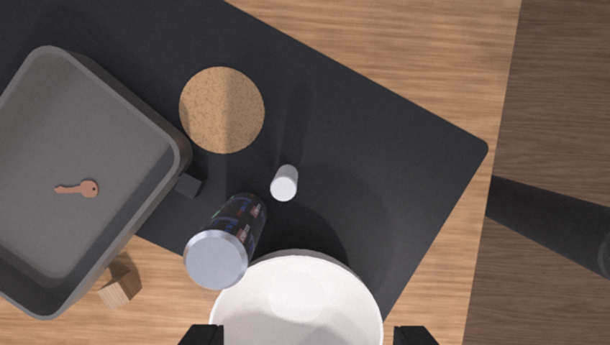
<question>How far are the fingers' ends from the bowl at (298, 303) (inches)? Roughly is fine. Don't use digits.</question>
<answer>thirteen inches</answer>
<question>How far are the fingers' ends from the cube at (120, 290) (inches)? Roughly is fine. Don't use digits.</question>
<answer>fourteen inches</answer>
<question>How far are the fingers' ends from the can at (226, 243) (inches)? Roughly is fine. Don't use digits.</question>
<answer>six inches</answer>
<question>How far are the fingers' ends from the cylinder at (285, 183) (inches)? Roughly is fine. Don't use digits.</question>
<answer>eight inches</answer>
<question>How far are the fingers' ends from the key at (83, 188) (inches)? Roughly is fine. Don't use digits.</question>
<answer>fifteen inches</answer>
<question>How far are the fingers' ends from the spot at (405, 255) (inches)? Roughly is fine. Don't use digits.</question>
<answer>thirteen inches</answer>
<question>Does the end effector have to travel left to line up with the cube at (190, 183)?</question>
<answer>yes</answer>
<question>Gripper aimed at the coaster at (221, 110), within 2 inches?</question>
<answer>no</answer>
